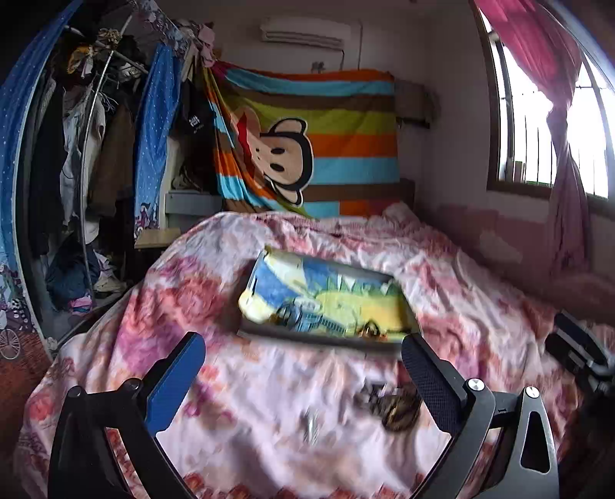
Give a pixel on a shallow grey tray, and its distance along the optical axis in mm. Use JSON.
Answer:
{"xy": [331, 339], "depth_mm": 384}

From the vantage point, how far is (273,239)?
0.722 m

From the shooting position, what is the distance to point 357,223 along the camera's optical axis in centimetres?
154.8

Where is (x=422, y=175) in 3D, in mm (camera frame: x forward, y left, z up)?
(1826, -1063, 833)

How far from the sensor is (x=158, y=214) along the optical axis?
4.015 feet

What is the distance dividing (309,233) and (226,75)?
1.313 metres

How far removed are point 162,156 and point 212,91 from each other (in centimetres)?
62.0

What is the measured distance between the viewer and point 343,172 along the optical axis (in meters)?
1.674

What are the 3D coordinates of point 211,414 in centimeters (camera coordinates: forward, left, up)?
(21.4, 10.3, -16.4)

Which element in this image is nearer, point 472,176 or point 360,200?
point 472,176

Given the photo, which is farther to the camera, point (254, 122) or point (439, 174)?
point (439, 174)

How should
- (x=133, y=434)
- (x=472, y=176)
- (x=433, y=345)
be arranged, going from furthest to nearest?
(x=472, y=176) → (x=433, y=345) → (x=133, y=434)

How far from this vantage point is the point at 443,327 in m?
0.448

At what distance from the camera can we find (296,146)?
1.542 metres

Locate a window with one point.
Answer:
[538, 114]

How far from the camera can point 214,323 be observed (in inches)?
15.49

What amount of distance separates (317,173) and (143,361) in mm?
1645

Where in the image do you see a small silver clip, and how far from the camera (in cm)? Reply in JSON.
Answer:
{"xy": [309, 422], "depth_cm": 24.6}

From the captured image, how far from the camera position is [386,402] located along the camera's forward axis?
276 millimetres

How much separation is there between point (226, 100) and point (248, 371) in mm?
1654
